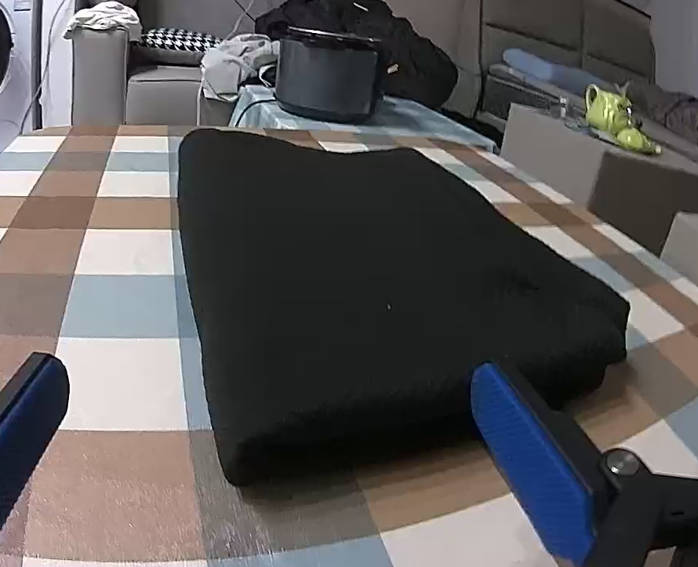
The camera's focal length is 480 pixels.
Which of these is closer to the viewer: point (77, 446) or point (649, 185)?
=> point (77, 446)
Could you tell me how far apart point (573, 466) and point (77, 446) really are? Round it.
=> 0.22 m
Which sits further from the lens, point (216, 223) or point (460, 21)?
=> point (460, 21)
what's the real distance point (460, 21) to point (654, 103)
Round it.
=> 1.49 m
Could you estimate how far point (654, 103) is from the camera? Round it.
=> 2.59 m
